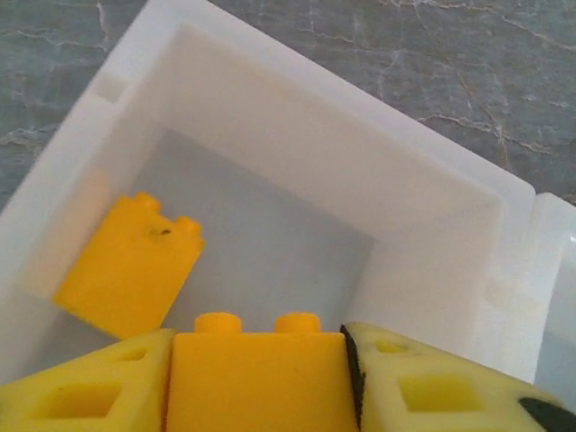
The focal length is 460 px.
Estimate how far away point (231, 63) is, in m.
0.123
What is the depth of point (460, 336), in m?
0.117
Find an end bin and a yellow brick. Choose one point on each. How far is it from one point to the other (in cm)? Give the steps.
End bin: at (278, 151), depth ≈ 16.1 cm
Yellow brick: at (257, 406), depth ≈ 7.6 cm
Offset across the image ≈ 4.8 cm
Depth offset = 16.1 - 7.6 = 8.5 cm
Total distance = √(offset across the image² + depth offset²) = √(4.8² + 8.5²) = 9.8 cm
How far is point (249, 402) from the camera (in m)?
0.077
